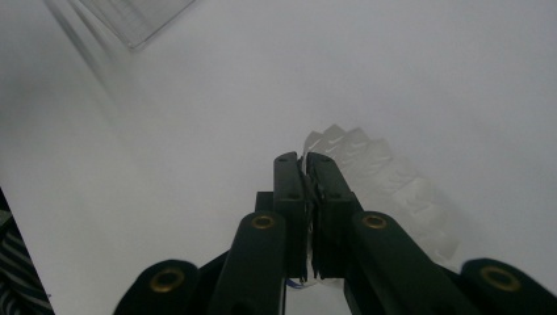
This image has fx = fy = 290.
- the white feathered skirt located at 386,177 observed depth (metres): 0.178
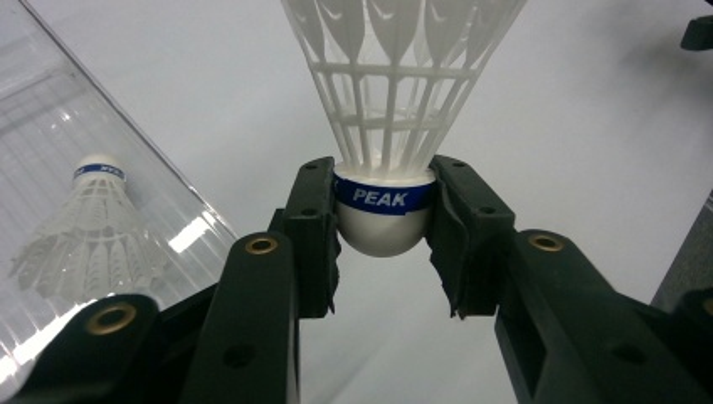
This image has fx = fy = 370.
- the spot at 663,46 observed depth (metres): 0.367
